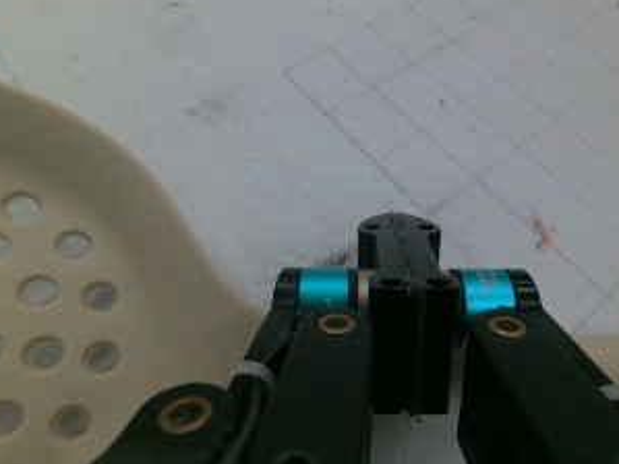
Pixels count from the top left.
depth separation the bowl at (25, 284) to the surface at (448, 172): 3 cm
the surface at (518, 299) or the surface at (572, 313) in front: the surface at (518, 299)
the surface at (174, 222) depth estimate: 11 cm
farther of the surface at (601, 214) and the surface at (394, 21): the surface at (394, 21)
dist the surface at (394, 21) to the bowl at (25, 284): 14 cm
